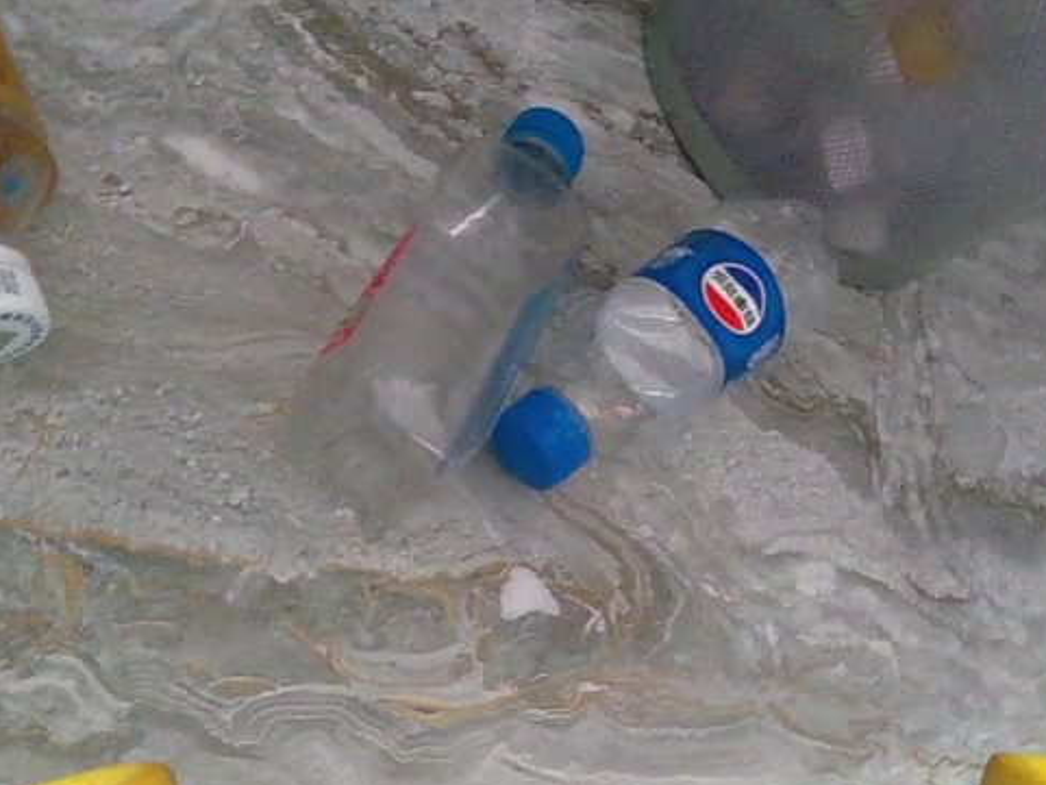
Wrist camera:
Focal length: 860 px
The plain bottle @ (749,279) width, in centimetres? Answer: About 5.1 centimetres.
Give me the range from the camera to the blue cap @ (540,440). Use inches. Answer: About 10.7 inches.
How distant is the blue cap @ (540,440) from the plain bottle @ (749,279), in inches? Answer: About 3.9 inches.
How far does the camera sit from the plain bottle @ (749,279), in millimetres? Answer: About 303 millimetres.
